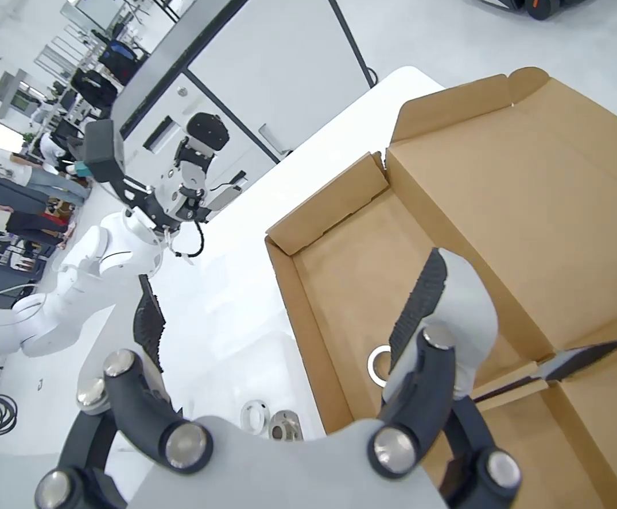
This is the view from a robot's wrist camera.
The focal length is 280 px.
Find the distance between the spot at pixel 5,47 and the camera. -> 147.4 inches
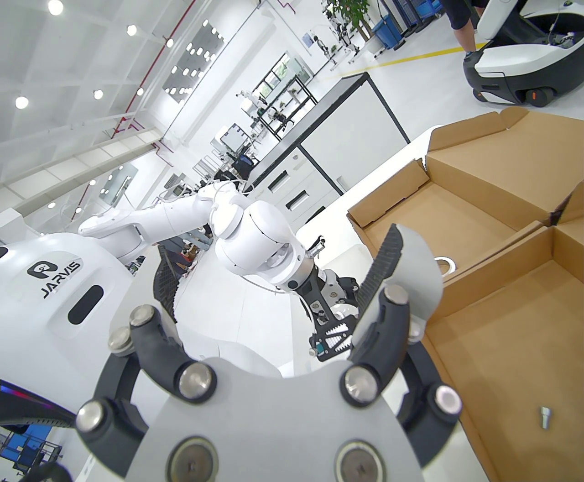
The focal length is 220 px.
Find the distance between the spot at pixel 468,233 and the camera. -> 14.9 inches
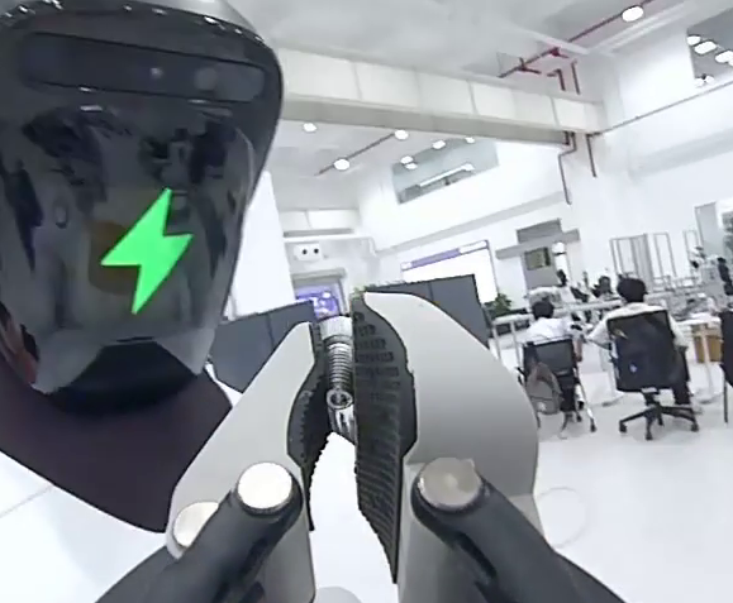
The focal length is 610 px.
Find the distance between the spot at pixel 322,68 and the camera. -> 245.5 inches
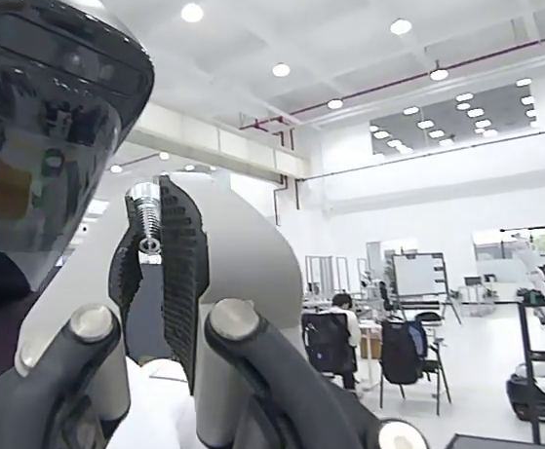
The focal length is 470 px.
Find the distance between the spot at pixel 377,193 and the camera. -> 315.5 inches
